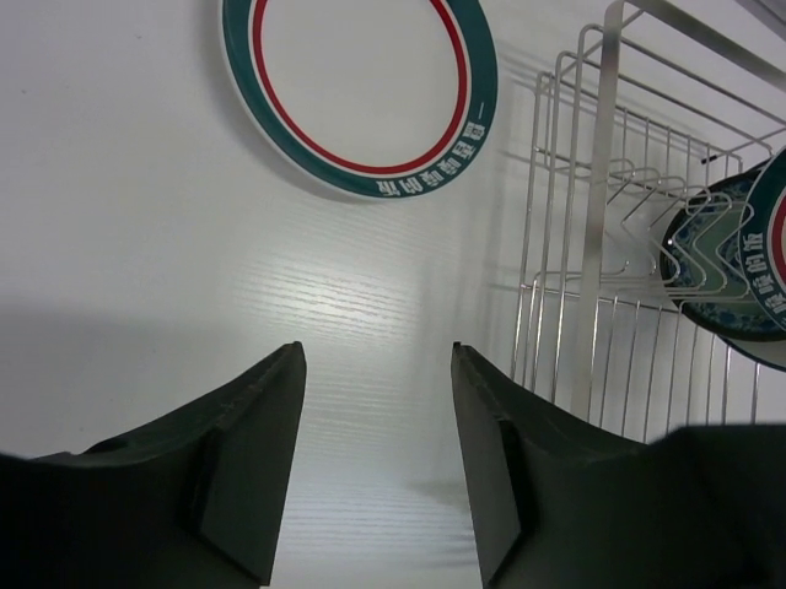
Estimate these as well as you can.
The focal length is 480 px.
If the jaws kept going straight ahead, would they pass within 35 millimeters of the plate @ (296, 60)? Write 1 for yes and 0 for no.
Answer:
0
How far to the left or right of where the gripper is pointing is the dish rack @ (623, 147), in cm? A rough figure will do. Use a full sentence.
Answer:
Centering the tool tip on the dish rack @ (623, 147) calls for a sideways translation of 22 centimeters to the right.
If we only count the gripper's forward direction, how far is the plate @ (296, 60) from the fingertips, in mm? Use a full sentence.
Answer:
The gripper's remaining advance to be level with the plate @ (296, 60) is 235 millimeters.
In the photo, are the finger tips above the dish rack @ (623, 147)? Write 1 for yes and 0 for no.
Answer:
0.
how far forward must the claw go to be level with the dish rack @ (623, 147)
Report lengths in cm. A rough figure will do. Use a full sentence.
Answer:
The fingertips would come level with the dish rack @ (623, 147) after a forward move of 31 centimeters.
